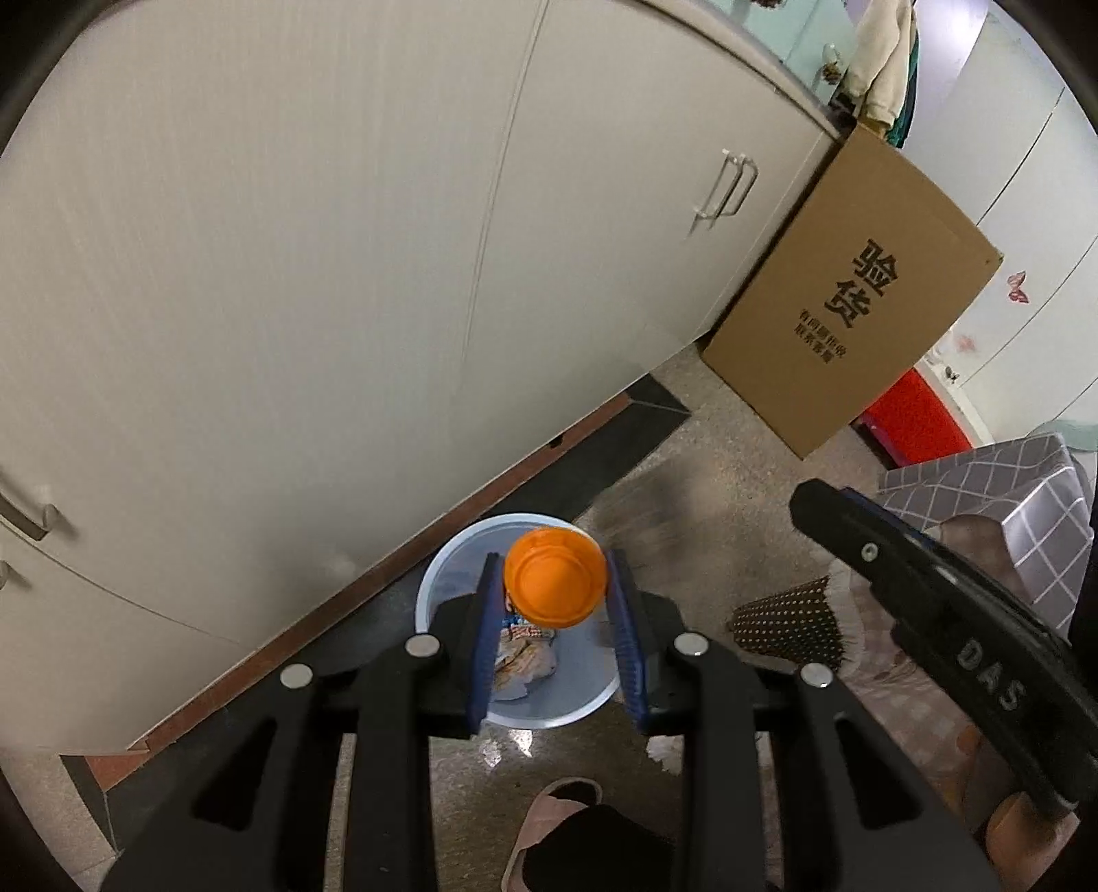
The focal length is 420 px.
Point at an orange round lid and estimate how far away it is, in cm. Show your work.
Location: (554, 571)
Endpoints: (555, 527), (555, 628)
Apparent span = 628 - 527 = 101 px
Actual span ~ 2.9 cm
Distance from the camera = focal length * actual span / apparent span = 420 * 2.9 / 101 = 12.1 cm
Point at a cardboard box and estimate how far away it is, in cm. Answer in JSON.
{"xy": [878, 264], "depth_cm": 65.5}
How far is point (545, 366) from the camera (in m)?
0.510
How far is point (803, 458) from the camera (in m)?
1.064
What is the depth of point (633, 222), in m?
0.379
